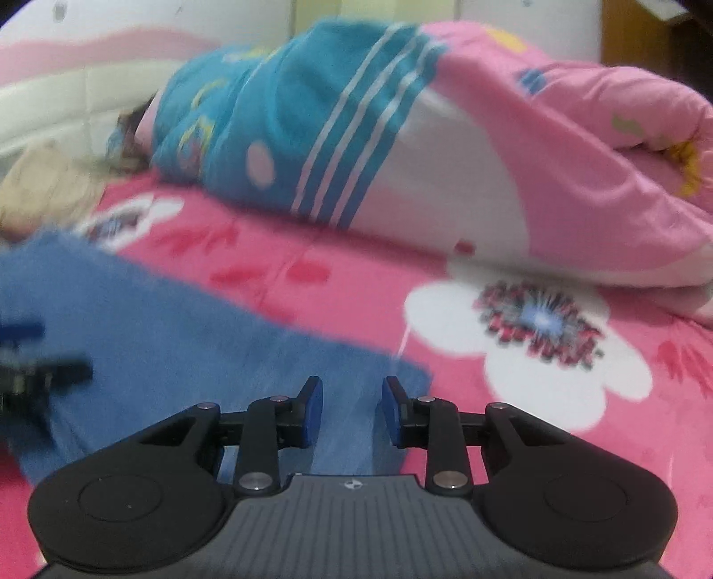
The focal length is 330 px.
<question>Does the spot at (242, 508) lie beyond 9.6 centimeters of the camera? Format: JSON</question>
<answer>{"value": false}</answer>
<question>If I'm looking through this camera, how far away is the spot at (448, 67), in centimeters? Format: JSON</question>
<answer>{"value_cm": 22.7}</answer>
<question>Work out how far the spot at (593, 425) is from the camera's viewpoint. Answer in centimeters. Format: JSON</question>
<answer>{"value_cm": 17.3}</answer>
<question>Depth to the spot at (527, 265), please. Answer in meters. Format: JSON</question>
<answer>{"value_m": 0.311}</answer>
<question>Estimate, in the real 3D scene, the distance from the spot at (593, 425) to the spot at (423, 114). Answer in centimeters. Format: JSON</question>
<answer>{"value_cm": 28.1}</answer>
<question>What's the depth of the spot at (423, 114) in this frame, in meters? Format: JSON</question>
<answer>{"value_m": 0.253}</answer>
